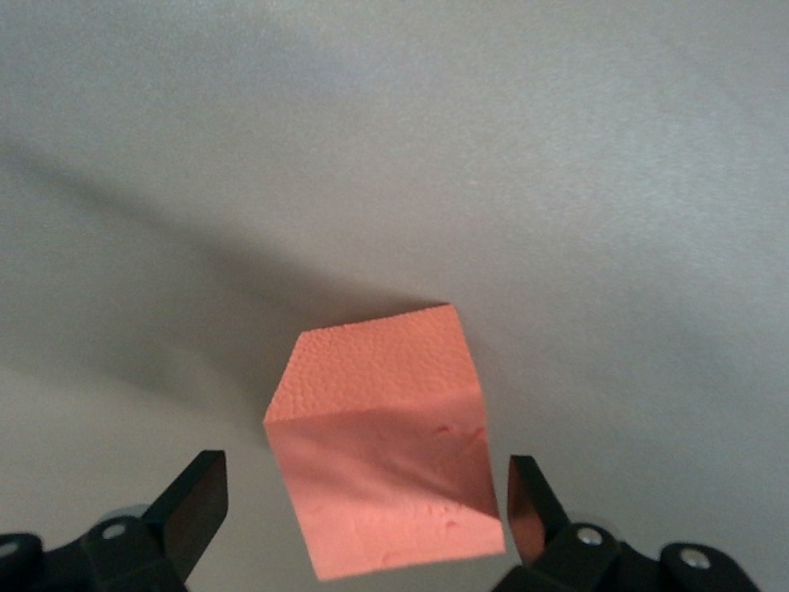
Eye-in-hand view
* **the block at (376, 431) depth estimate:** 13 cm
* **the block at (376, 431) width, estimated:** 6 cm
